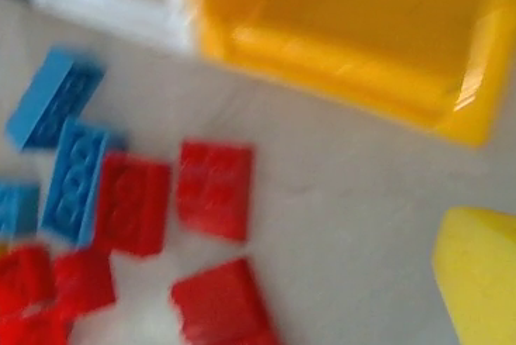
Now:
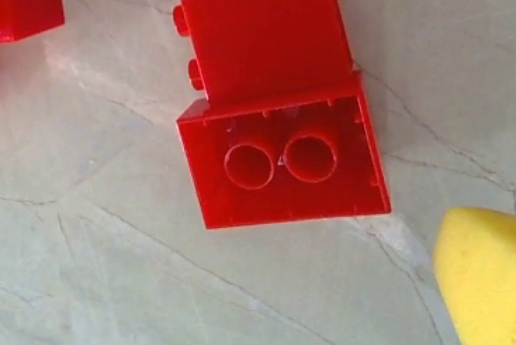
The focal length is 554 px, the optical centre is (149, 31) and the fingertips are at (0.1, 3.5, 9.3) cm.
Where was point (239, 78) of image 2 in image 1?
[207, 333]
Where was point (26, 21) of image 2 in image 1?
[93, 302]
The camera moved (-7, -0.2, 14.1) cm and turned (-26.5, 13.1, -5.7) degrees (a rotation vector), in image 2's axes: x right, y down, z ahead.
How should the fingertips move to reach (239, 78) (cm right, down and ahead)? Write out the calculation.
Same point in image 1: (207, 333)
Lens distortion: small
With the camera's turn undone = (207, 333) rotated by (26.5, -13.1, 5.7) degrees = (64, 49)
Shift in x = 64 - 239 = -175 px
Pixels from centre = 64 - 149 = -85 px
Depth = (focal length * move right - pixels from centre * move ahead) / shift = (554 * (-7) - (-85) * 14.1) / (-175) = (-3878 - (-1198.5)) / (-175) = -2679.5 / (-175) = 15.3 cm
Right of the camera = (x - centre x) * depth / focal length = (239 - 149) * 15.3 / 554 = 2.5 cm
Down from the camera = (y - centre y) * depth / focal length = (78 - 31) * 15.3 / 554 = 1.3 cm
Offset = (right, down, depth) - fingertips = (2.5, 1.3, 15.3) - (0.1, 3.5, 9.3) = (2.4, -2.2, 6.0) cm
Between the fingers? no
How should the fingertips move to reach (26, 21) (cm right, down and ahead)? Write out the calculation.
Same point in image 1: (93, 302)
Lens distortion: small
With the camera's turn undone = (93, 302) rotated by (26.5, -13.1, 5.7) degrees = (-43, 20)
Shift in x = -43 - 26 = -69 px
Pixels from centre = -43 - 149 = -192 px
Depth = (focal length * move right - pixels from centre * move ahead) / shift = (554 * (-7) - (-192) * 14.1) / (-69) = (-3878 - (-2707.2)) / (-69) = -1170.8 / (-69) = 17.0 cm
Right of the camera = (x - centre x) * depth / focal length = (26 - 149) * 17.0 / 554 = -3.8 cm
Down from the camera = (y - centre y) * depth / focal length = (21 - 31) * 17.0 / 554 = -0.3 cm
Offset = (right, down, depth) - fingertips = (-3.8, -0.3, 17.0) - (0.1, 3.5, 9.3) = (-3.9, -3.8, 7.7) cm
Between the fingers? no
